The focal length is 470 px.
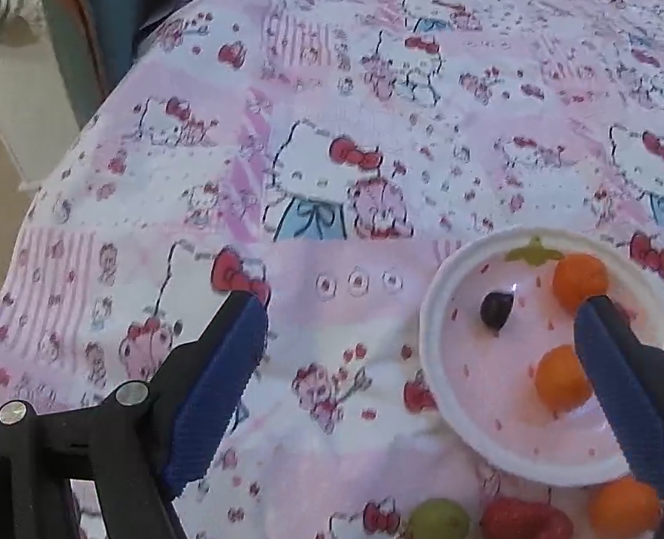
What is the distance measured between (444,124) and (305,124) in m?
0.13

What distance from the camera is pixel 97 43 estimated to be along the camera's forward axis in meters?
0.38

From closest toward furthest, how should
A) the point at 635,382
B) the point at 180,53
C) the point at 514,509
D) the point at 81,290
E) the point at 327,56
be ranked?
the point at 635,382, the point at 514,509, the point at 81,290, the point at 180,53, the point at 327,56

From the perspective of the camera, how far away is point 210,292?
295 millimetres

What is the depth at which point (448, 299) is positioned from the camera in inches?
12.01

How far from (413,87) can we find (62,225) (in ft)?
1.17

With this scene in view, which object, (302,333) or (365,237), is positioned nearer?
(302,333)

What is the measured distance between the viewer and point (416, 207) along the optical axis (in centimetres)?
34.5

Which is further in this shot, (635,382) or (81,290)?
(81,290)

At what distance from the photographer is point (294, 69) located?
43.5 cm

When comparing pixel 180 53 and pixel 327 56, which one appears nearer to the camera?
pixel 180 53

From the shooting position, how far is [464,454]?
0.25 meters

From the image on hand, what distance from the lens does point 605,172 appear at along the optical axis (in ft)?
1.21

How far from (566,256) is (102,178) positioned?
0.36 m

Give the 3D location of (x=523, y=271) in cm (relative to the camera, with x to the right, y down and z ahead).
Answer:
(14.3, 0.4, 33.2)

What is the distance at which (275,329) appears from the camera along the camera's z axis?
0.29m

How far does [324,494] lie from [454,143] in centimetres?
31.2

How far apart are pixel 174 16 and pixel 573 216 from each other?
42.7 centimetres

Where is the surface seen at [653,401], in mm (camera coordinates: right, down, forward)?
(55, 27, 66)

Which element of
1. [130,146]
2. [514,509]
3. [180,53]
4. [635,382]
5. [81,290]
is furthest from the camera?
[180,53]

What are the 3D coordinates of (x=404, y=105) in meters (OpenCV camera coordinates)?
(0.068, -0.157, 0.423)

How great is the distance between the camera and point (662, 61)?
0.48 m

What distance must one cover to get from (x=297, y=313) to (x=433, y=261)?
0.334 feet
